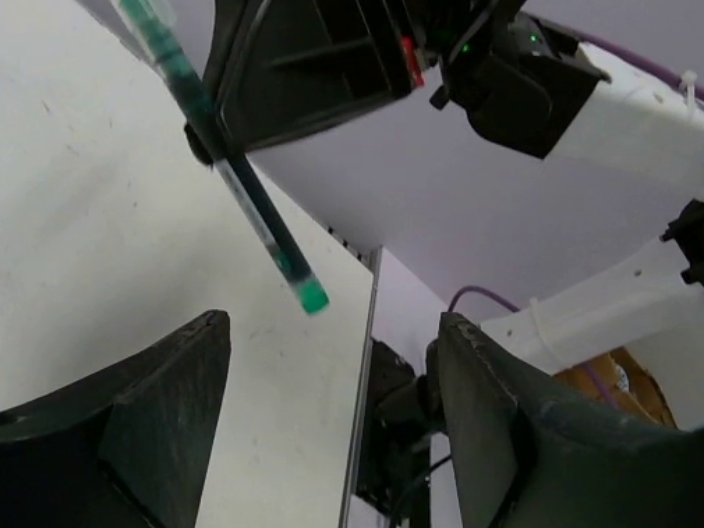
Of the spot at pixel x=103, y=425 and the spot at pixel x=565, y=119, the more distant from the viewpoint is the spot at pixel x=565, y=119.
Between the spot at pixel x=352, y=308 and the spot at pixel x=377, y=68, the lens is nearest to the spot at pixel x=377, y=68.
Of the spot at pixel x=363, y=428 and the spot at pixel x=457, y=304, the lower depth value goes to the spot at pixel x=363, y=428.
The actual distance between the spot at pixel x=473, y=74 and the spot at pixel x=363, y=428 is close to 39.1 centimeters.
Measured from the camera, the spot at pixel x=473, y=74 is 28.3 centimeters away.
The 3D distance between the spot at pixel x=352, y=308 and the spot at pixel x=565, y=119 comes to 41.1 centimeters.
